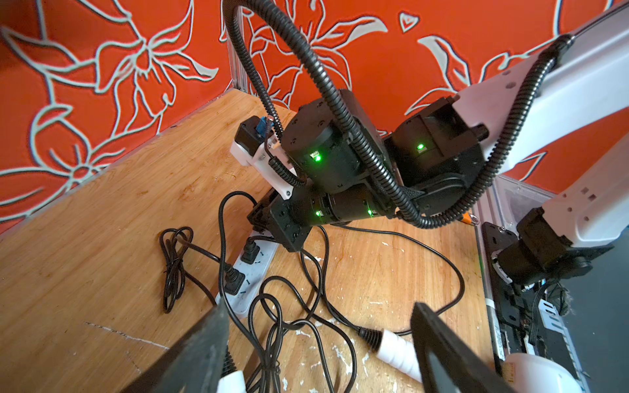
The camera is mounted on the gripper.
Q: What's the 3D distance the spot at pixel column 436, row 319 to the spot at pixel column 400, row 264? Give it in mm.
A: 332 mm
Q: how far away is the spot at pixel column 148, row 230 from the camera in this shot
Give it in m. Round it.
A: 0.35 m
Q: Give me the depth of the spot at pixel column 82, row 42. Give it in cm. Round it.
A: 34 cm
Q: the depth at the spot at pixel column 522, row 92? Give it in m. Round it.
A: 0.14 m
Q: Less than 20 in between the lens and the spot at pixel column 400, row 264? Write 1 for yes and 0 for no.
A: 1
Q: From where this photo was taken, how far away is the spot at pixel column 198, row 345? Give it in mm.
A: 73 mm
